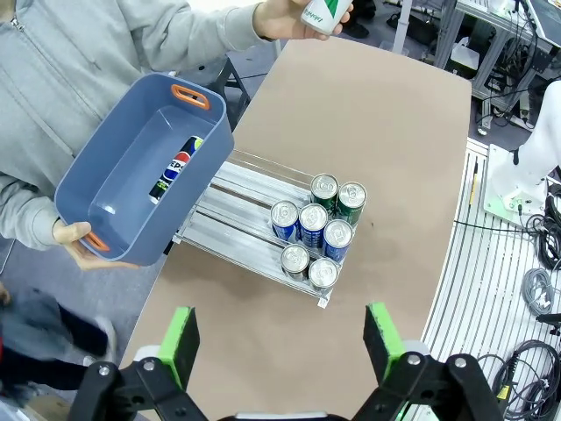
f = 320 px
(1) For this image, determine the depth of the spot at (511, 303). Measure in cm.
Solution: That's 70.3 cm.
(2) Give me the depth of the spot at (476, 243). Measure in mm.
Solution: The spot at (476, 243) sits about 777 mm away.
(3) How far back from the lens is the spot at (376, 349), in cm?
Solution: 11.7 cm from the camera.
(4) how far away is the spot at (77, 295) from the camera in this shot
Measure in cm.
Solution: Looks like 159.1 cm.
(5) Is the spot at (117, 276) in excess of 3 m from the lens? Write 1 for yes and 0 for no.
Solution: 0
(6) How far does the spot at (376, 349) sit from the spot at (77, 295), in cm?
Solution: roughly 200.4 cm
